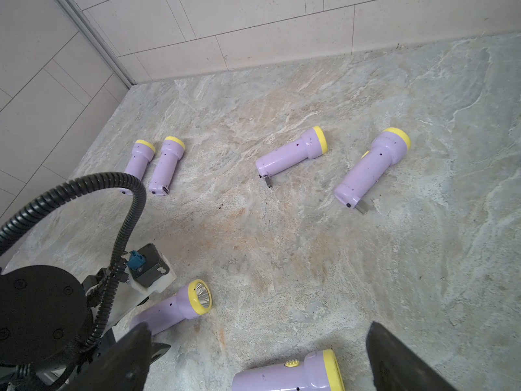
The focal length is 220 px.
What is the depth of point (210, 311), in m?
0.330
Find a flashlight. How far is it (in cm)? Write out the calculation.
Location: (390, 147)
Endpoints: (346, 206), (398, 129)
Span in the image = √((398 - 346)² + (206 - 129)²) = 93 px
Real span ≈ 12.8 cm
Depth = focal length · real span / span in the image = 220 · 12.8 / 93 = 30.3 cm
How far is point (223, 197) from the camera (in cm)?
41.8
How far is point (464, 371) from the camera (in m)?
0.222
